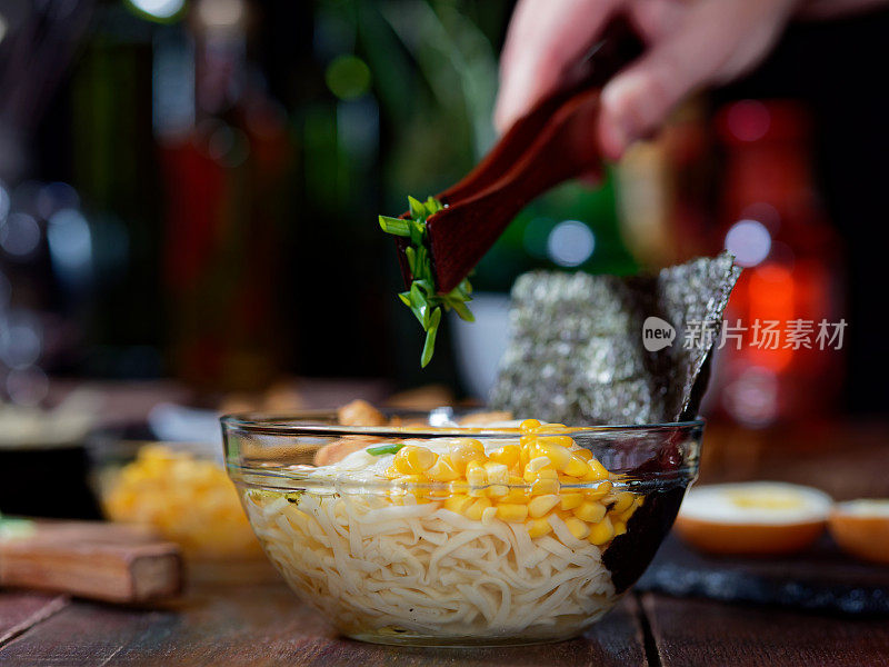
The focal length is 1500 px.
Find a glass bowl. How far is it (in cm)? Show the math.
Location: (459, 521)
Edge pixels: (249, 518), (672, 521)
Apparent span = √((672 − 249)² + (521 − 518)²) = 423 px
Real span ≈ 14.4 cm
Depth = focal length × real span ÷ apparent span = 1500 × 14.4 ÷ 423 = 51.1 cm
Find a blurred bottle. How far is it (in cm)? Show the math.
Location: (777, 271)
Edge pixels: (768, 102), (783, 420)
Apparent span = √((783 − 768)² + (420 − 102)²) = 318 px
Real span ≈ 21.7 cm
Depth = focal length × real span ÷ apparent span = 1500 × 21.7 ÷ 318 = 102.4 cm
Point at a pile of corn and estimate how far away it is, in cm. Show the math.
Location: (523, 484)
Edge pixels: (395, 461), (641, 501)
Apparent span = √((641 − 395)² + (501 − 461)²) = 249 px
Real span ≈ 8.3 cm
Depth = focal length × real span ÷ apparent span = 1500 × 8.3 ÷ 249 = 50.0 cm
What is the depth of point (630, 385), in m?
0.574
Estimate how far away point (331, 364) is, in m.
1.384
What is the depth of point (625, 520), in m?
0.518
